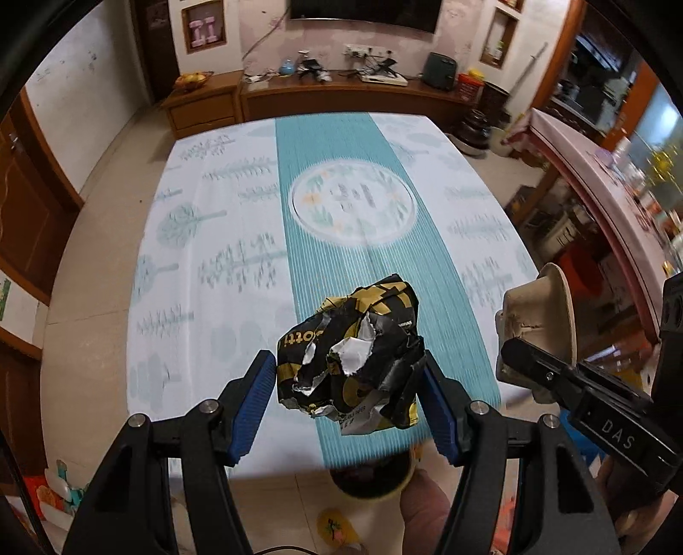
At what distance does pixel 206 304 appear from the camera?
0.301 metres

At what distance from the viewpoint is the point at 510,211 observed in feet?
4.348

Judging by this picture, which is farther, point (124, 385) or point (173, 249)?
point (124, 385)

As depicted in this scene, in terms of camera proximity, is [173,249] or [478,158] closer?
[173,249]

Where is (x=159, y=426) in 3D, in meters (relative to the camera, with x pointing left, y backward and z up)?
(0.059, -0.061, -0.044)

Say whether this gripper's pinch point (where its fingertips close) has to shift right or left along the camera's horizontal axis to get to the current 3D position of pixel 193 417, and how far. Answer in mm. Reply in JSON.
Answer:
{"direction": "left", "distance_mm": 45}

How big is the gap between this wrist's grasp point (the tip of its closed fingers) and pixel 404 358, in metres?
0.045

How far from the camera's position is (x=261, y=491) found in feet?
2.253

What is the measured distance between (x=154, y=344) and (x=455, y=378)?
37.7 centimetres

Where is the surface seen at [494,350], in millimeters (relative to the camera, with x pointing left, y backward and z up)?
(-206, -302, -82)

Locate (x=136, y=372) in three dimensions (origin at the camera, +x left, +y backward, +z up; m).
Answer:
(0.260, -0.249, -0.106)

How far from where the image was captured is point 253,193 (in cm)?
38.9

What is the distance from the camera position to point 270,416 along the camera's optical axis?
250 millimetres

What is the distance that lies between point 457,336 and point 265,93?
171.3cm

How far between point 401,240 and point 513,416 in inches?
40.43

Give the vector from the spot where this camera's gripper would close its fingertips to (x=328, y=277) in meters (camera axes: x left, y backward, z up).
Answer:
(0.015, -0.200, 0.049)

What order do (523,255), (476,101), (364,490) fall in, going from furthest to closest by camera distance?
(476,101) → (364,490) → (523,255)

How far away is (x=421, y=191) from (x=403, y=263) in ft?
0.534

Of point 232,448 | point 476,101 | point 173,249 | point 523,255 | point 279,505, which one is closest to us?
point 232,448

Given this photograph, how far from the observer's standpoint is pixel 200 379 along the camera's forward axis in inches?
10.18

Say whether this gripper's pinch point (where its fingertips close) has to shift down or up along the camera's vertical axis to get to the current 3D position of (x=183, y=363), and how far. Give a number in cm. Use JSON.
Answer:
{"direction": "down", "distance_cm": 5.3}

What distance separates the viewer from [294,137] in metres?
0.473

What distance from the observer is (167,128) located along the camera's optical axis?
1674 mm

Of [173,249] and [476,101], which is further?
[476,101]

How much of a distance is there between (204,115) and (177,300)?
1.502m

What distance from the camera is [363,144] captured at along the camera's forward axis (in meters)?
0.476

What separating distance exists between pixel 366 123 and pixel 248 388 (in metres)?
0.610
